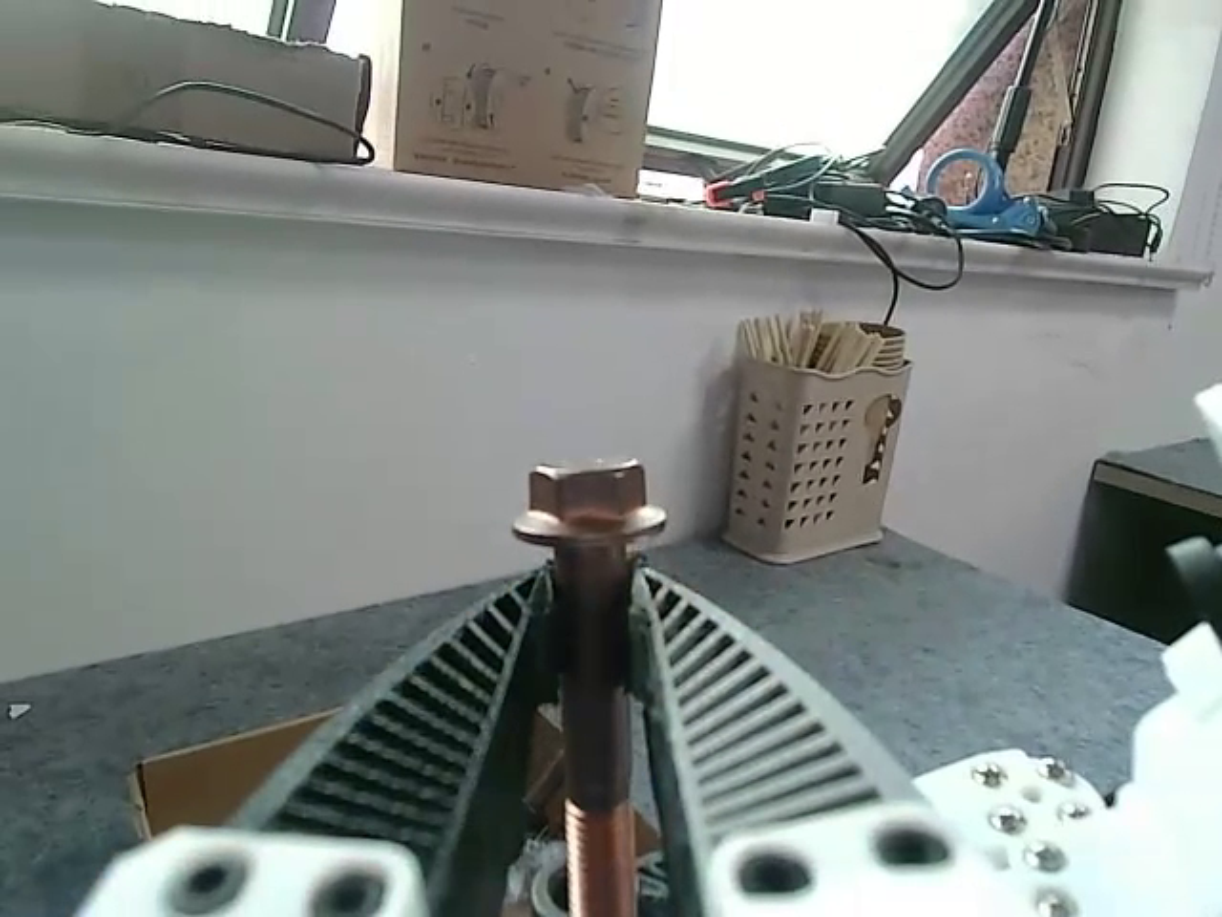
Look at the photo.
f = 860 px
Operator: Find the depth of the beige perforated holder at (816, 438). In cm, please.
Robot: Approx. 61.9 centimeters.
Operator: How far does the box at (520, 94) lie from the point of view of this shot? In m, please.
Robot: Approx. 0.517 meters.
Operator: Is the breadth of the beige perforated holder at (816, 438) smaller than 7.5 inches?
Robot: Yes.
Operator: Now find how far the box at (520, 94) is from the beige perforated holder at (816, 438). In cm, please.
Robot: Approx. 30.4 centimeters.
